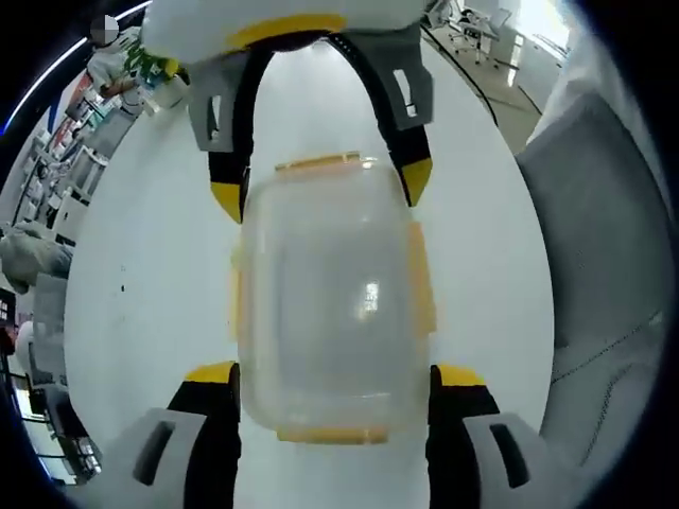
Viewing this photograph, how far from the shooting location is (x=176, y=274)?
0.228 meters

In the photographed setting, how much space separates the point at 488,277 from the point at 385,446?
0.178 m

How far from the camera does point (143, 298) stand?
9.04 inches

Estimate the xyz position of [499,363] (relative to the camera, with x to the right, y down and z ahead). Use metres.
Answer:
(0.147, 0.091, 0.147)

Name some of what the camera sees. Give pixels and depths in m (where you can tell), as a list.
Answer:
- white table (149, 265): 0.244 m
- lidded clear container (331, 309)

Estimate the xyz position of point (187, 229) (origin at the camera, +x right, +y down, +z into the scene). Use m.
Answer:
(-0.193, -0.042, 0.244)

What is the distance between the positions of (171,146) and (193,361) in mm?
424

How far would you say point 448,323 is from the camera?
0.167 m

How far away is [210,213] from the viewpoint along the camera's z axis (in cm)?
24.3

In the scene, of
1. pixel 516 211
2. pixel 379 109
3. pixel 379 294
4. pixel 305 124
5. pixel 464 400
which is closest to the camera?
pixel 464 400

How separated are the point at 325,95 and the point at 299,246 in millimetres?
276

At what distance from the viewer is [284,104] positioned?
0.952ft

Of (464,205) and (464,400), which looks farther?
(464,205)

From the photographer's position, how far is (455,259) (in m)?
0.182

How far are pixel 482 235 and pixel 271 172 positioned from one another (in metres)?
0.241

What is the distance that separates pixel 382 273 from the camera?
151mm

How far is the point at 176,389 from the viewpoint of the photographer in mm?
185

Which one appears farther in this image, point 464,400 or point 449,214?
point 449,214
